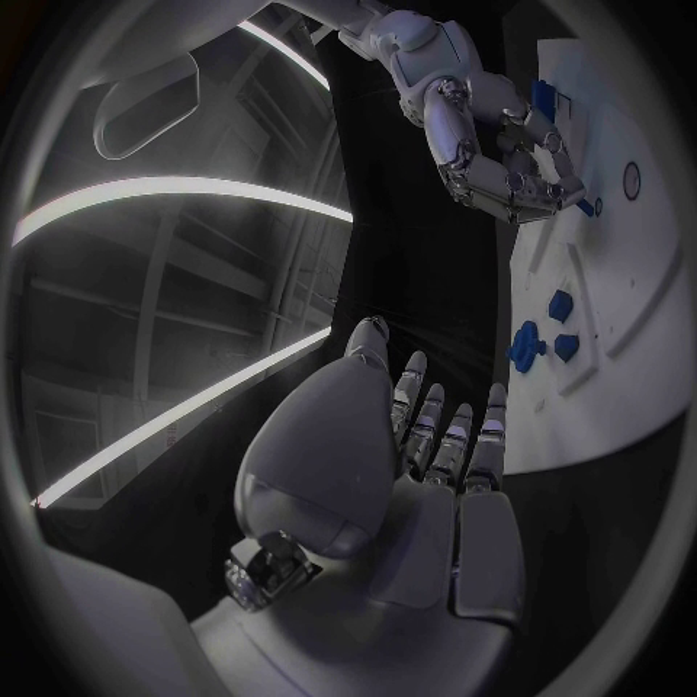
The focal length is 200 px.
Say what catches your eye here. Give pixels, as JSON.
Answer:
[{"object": "small blue peg", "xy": [588, 208]}, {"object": "board", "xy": [626, 318]}]

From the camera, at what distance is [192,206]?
4.723ft

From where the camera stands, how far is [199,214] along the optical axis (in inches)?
60.53

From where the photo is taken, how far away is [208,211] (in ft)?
5.30

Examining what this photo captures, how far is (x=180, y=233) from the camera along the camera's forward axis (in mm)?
1419
